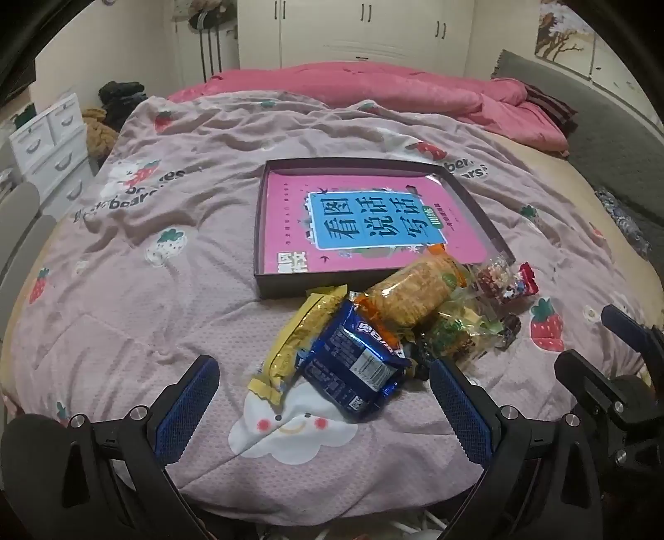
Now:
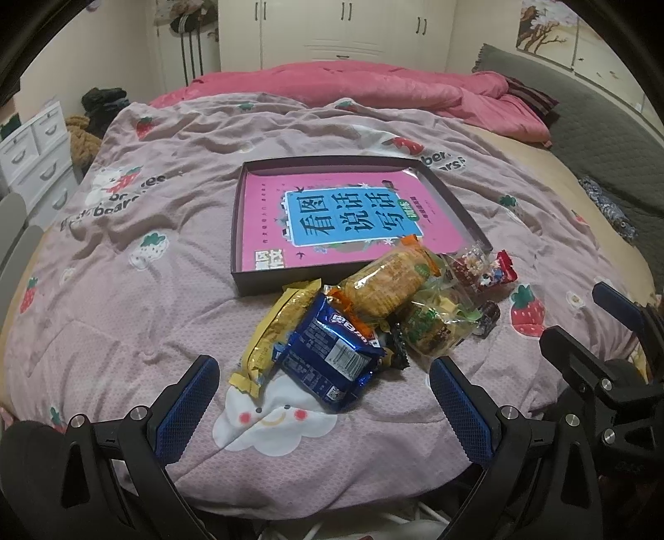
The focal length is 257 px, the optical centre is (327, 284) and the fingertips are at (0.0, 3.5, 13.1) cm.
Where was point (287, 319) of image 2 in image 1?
[311, 326]
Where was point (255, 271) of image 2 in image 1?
[278, 274]
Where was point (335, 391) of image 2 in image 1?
[358, 401]
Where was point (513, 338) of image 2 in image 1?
[532, 351]
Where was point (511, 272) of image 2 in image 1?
[533, 285]
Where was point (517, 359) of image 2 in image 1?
[535, 373]
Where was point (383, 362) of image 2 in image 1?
[407, 373]
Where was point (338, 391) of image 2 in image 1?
[361, 401]
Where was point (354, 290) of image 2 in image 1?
[381, 298]
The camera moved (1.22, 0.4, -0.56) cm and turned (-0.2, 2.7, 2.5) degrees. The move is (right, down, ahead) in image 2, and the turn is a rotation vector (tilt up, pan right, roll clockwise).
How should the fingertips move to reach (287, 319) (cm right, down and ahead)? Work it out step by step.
Match in image 1: (311, 326)
Lens distortion: small
Corrected for the turn = (311, 326) rotated by (0.2, -2.7, -2.5) degrees = (301, 326)
Disparity in x = 301 - 287 = 14 px
Pixels from centre = 301 - 327 = -26 px
Depth = (focal length * move right - pixels from centre * move ahead) / disparity = (257 * 1.22 - (-26) * (-0.56)) / 14 = (313.54 - 14.56) / 14 = 298.98 / 14 = 21.4 cm
Right of the camera = (x - centre x) * depth / focal length = (287 - 327) * 21.4 / 257 = -3.3 cm
Down from the camera = (y - centre y) * depth / focal length = (319 - 284) * 21.4 / 257 = 2.9 cm
Offset = (right, down, depth) - fingertips = (-3.3, 2.9, 21.4) - (0.0, 3.5, 13.1) = (-3.3, -0.6, 8.3) cm
Would the fingertips close on that exact spot? no
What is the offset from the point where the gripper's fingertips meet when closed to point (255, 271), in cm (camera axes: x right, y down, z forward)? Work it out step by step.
Match in image 1: (278, 274)
Lens distortion: too large to triangulate
Depth: about 22.0 cm
Right of the camera = (x - centre x) * depth / focal length = (255 - 327) * 22.0 / 257 = -6.2 cm
Down from the camera = (y - centre y) * depth / focal length = (271 - 284) * 22.0 / 257 = -1.1 cm
Offset = (right, down, depth) - fingertips = (-6.2, -1.1, 22.0) - (0.0, 3.5, 13.1) = (-6.2, -4.6, 8.9) cm
Would the fingertips close on that exact spot? no
